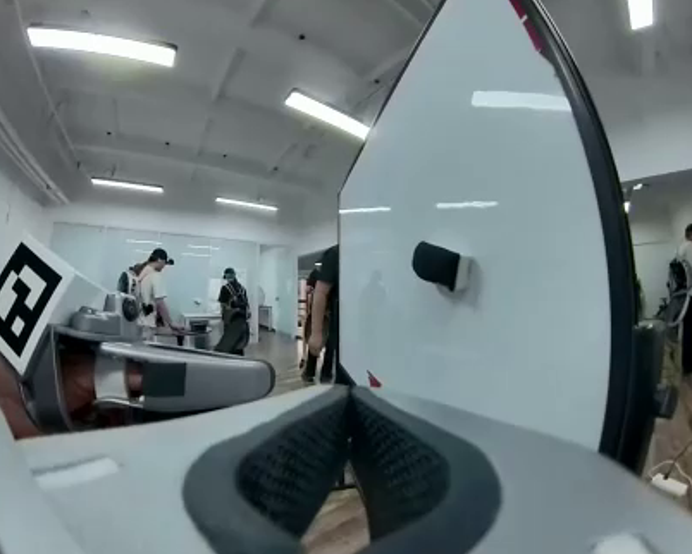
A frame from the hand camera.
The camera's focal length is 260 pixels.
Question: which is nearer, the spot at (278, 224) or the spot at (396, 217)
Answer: The spot at (396, 217).

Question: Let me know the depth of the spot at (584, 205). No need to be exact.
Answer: 18 cm.

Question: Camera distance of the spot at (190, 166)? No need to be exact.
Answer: 464 cm.

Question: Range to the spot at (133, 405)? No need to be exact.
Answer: 11 cm.

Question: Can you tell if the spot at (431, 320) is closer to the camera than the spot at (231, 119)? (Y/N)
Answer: Y.

